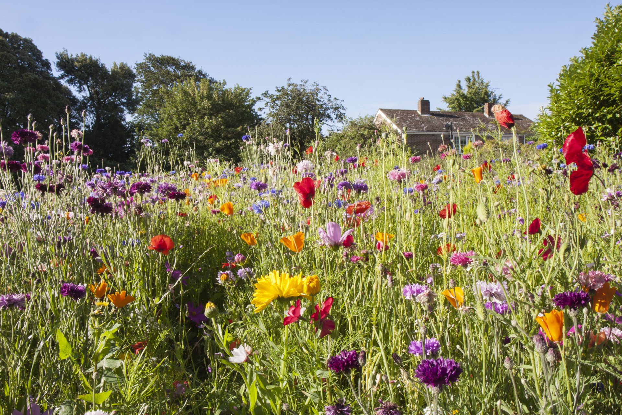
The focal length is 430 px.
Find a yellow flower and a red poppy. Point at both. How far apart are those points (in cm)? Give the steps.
Yellow flower: pixel (277, 289), depth ~ 51.5 cm
Red poppy: pixel (579, 160), depth ~ 50.8 cm
Difference in the image plane ~ 39.4 cm
Depth difference = 51.5 - 50.8 = 0.7 cm
Distance = sqrt(difference in the image plane**2 + depth difference**2) = sqrt(39.4**2 + 0.7**2) = 39.4 cm
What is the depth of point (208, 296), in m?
0.606
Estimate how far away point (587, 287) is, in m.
0.501
